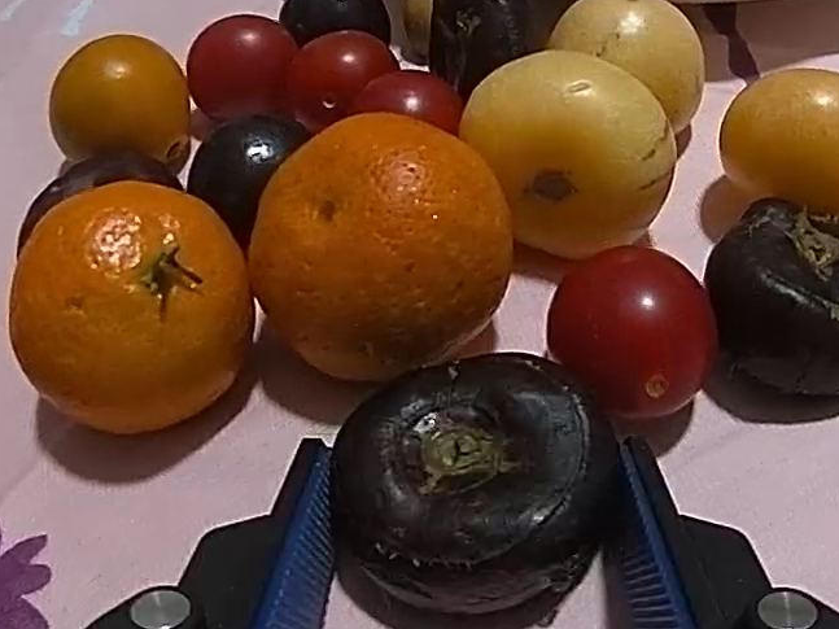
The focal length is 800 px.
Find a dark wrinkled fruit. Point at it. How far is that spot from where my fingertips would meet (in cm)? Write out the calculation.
Where the fingertips would meet: pixel (484, 480), depth ≈ 12.9 cm
Dark wrinkled fruit: pixel (475, 472), depth ≈ 10.8 cm
Forward = object depth − fingertip depth = 10.8 − 12.9 = -2.1 cm
Right of the fingertips ≈ -0.1 cm
Down from the fingertips ≈ -0.7 cm
Straight-line distance = √(forward² + right² + down²) = √((-2.1)² + (-0.1)² + (-0.7)²) = 2.2 cm
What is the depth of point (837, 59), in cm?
21.8
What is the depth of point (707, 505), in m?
0.123
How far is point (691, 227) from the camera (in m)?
0.171
